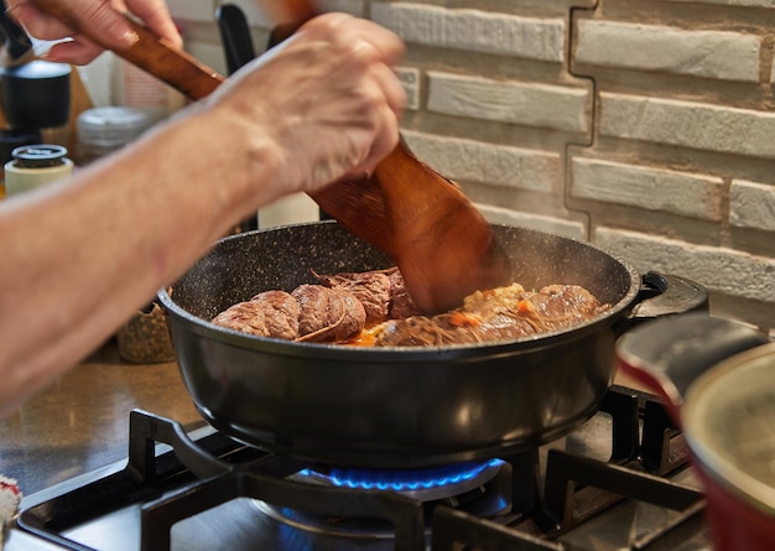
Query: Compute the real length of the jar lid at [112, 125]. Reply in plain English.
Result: My estimate is 3.0 inches.
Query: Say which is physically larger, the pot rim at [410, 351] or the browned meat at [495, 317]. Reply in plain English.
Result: The pot rim comes out bigger.
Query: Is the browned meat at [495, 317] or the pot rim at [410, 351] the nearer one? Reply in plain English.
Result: That's the pot rim.
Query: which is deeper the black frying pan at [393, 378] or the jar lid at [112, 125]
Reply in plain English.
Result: The jar lid is more distant.
